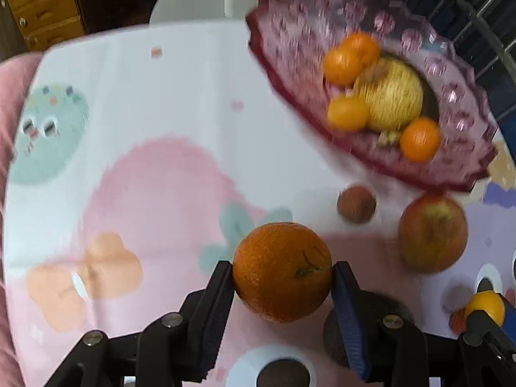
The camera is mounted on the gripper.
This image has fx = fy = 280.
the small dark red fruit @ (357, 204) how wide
Something like 3.2 centimeters.
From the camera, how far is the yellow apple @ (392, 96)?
The yellow apple @ (392, 96) sits about 20.5 centimeters away.
